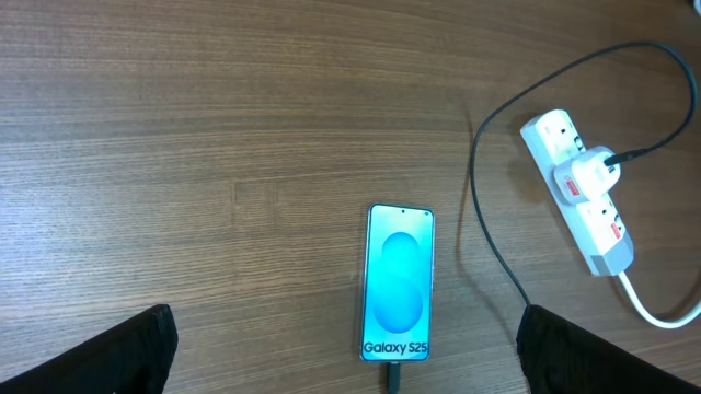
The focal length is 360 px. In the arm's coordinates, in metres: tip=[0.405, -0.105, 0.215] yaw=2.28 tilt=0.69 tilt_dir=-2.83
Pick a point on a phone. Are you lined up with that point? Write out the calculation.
Phone: at (395, 332)
Going straight down, the gripper lands at: (269, 278)
Gap right in the image ≈ 0.117 m
Gap up in the image ≈ -0.049 m
Image right, in the arm's axes = (cos(yaw), sin(yaw)) = (cos(2.28), sin(2.28)) = (-0.651, 0.759)
Image up, in the arm's axes = (-sin(yaw), cos(yaw)) = (-0.759, -0.651)
Move = gap right · image right + gap up · image up = 0.117 · (-0.651, 0.759) + (-0.049) · (-0.759, -0.651) = (-0.039, 0.121) m
Goal = tip + move = (0.405, -0.105) + (-0.039, 0.121) = (0.366, 0.016) m
Length of the move = √((-0.039)² + 0.121²) = 0.127 m
Lined up (within 0.02 m)? 0.127 ≥ 0.02, so no
